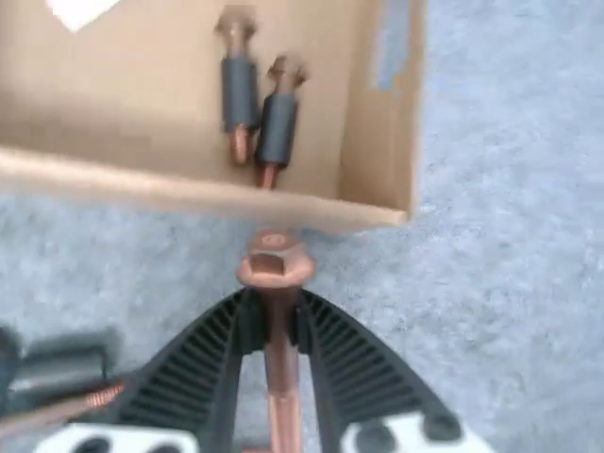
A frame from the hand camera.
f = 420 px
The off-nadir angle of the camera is 21 degrees.
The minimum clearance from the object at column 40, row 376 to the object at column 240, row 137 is 4.1 in.
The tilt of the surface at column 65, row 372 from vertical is 81 degrees.
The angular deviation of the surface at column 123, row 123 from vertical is 89 degrees.
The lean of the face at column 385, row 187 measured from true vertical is 4 degrees.
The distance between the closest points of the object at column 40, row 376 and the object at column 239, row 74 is 4.5 in.
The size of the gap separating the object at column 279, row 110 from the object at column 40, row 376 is 4.3 in.
